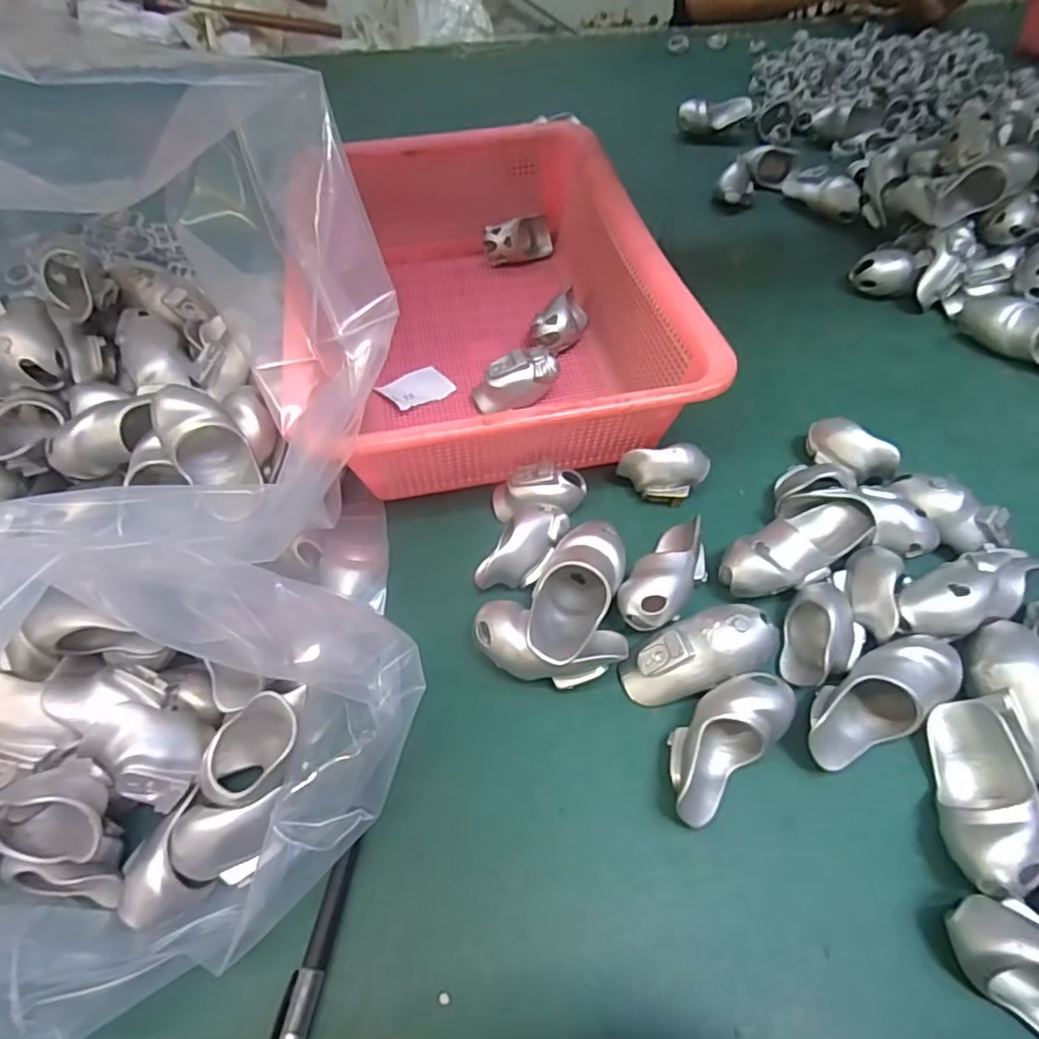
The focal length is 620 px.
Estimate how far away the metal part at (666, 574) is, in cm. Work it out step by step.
Endpoints: (700, 517), (624, 621)
True size ≈ 7.4 cm
Apparent size = √((700 - 624)² + (621 - 517)²) = 129 px
Distance from the camera = focal length · true size / apparent size = 620 · 7.4 / 129 = 35.6 cm
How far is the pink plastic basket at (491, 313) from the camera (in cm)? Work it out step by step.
Endpoints: (381, 370), (738, 368)
True size ≈ 27.0 cm
Apparent size = √((738 - 381)² + (370 - 368)²) = 357 px
Distance from the camera = focal length · true size / apparent size = 620 · 27.0 / 357 = 46.9 cm
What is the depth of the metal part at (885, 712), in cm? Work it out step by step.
Endpoints: (812, 758), (949, 643)
True size ≈ 8.9 cm
Apparent size = √((949 - 812)² + (758 - 643)²) = 179 px
Distance from the camera = focal length · true size / apparent size = 620 · 8.9 / 179 = 30.8 cm
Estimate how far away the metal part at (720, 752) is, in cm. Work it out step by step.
Endpoints: (787, 683), (676, 814)
True size ≈ 8.2 cm
Apparent size = √((787 - 676)² + (814 - 683)²) = 172 px
Distance from the camera = focal length · true size / apparent size = 620 · 8.2 / 172 = 29.6 cm
